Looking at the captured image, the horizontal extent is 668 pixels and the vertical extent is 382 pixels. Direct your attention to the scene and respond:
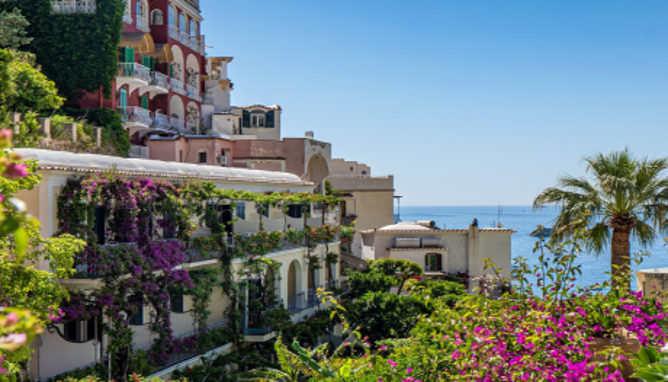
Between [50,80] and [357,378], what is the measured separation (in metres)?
32.4

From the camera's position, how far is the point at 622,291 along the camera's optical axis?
27.9 feet

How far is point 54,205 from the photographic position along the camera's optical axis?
1900cm

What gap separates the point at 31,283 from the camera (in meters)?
11.4

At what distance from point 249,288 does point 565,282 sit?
70.6 feet

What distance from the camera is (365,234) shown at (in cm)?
5063

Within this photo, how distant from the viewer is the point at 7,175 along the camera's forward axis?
1553 mm

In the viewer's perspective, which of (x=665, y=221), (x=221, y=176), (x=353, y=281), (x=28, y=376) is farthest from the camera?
(x=353, y=281)

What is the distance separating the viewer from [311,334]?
93.9 ft

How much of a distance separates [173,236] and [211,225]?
2354mm

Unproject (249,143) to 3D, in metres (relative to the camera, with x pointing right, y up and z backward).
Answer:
(-5.19, 2.95, -44.67)

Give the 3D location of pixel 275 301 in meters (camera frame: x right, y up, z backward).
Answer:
(-2.38, -4.50, -29.68)

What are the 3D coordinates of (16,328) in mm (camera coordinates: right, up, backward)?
(-751, -327, -1763)

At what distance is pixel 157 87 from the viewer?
4292 centimetres

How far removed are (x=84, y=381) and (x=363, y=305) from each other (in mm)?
16964

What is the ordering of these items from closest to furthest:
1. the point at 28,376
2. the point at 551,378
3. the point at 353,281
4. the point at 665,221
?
1. the point at 551,378
2. the point at 28,376
3. the point at 665,221
4. the point at 353,281

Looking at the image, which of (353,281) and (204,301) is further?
(353,281)

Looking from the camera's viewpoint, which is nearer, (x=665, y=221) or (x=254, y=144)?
(x=665, y=221)

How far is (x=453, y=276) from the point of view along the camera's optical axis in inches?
1791

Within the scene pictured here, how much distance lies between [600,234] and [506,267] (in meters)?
25.5

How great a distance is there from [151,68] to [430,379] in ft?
127

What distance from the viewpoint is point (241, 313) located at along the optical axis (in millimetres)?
27284

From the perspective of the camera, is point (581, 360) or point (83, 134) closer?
point (581, 360)
